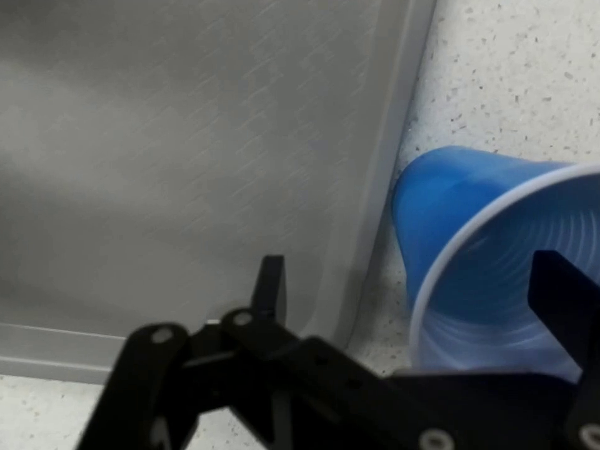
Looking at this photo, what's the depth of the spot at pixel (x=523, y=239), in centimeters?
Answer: ~19.6 cm
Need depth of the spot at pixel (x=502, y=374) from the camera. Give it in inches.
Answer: ~3.8 in
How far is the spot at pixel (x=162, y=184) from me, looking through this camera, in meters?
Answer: ~0.222 m
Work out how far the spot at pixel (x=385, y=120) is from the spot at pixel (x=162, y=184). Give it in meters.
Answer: ~0.109 m
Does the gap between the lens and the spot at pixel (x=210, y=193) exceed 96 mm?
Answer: Yep
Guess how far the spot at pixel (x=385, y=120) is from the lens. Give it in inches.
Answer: ~8.2 in
